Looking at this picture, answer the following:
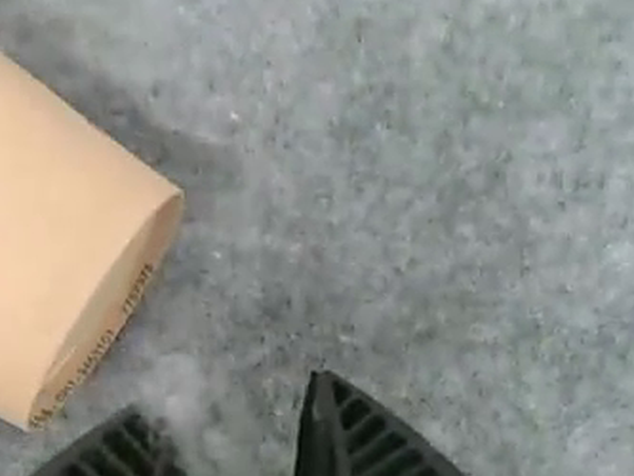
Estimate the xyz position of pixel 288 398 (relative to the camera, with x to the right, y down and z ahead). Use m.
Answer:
(-0.006, 0.035, 0.187)

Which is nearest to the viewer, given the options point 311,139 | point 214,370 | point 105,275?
point 105,275

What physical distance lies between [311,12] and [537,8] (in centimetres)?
6.0

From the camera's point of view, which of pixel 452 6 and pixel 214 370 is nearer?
pixel 214 370

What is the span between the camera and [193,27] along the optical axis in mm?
219

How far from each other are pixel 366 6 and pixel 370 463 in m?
0.143

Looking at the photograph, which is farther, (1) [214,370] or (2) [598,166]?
(2) [598,166]

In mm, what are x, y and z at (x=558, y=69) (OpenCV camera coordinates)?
(62, -43, 225)

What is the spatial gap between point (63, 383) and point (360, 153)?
92 mm

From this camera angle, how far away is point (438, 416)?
19.0cm

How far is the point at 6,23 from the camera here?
21.5cm

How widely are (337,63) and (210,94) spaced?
0.033 meters

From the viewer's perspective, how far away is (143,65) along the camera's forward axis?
0.701ft

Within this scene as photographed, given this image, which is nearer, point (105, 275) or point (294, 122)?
point (105, 275)

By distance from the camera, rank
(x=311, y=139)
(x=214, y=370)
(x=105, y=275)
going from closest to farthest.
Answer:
(x=105, y=275) < (x=214, y=370) < (x=311, y=139)

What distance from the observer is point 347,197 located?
20.6 cm

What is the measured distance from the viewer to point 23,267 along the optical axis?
135 millimetres

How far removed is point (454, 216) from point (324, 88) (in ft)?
0.149

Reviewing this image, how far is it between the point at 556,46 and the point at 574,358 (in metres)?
0.083

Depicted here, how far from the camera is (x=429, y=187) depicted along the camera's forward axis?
0.687 ft

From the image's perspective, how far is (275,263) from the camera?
0.199 metres

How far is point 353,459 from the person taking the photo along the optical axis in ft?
0.372

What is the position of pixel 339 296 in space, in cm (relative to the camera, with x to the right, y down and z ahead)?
(0.5, 1.3, 19.7)
